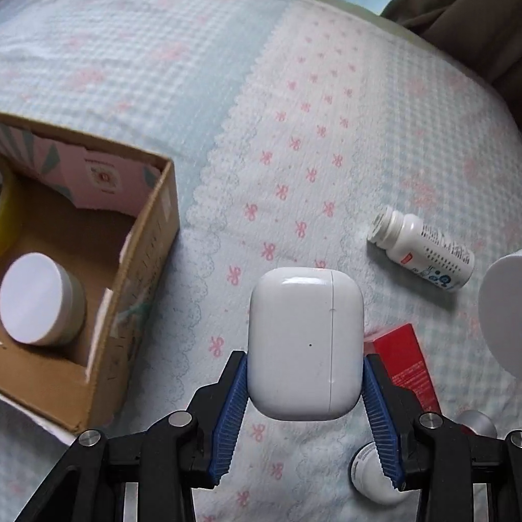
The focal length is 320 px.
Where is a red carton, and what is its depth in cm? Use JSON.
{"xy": [404, 368], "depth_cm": 24.4}
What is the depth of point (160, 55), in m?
0.29
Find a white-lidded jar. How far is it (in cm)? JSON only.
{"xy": [39, 301], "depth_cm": 16.7}
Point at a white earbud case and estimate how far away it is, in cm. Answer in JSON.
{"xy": [305, 342], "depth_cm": 10.7}
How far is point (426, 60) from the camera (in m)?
0.43
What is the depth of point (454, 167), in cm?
37.3
